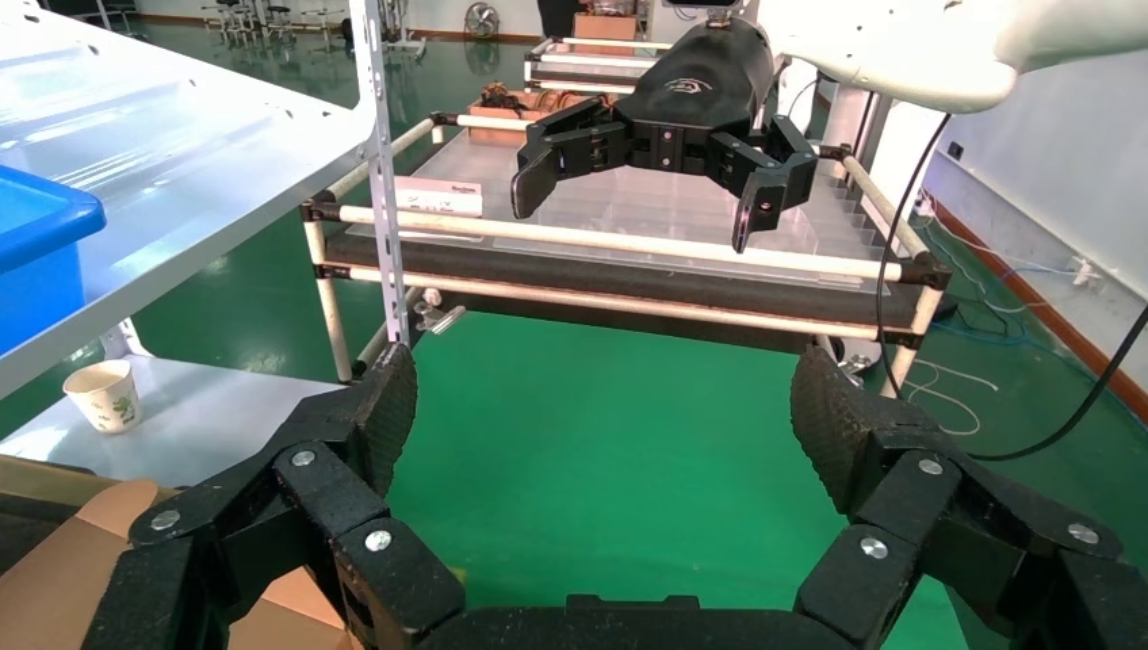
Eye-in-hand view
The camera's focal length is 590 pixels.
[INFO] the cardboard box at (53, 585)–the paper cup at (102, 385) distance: 48 cm
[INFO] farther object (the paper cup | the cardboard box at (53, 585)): the paper cup
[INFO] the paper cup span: 9 cm
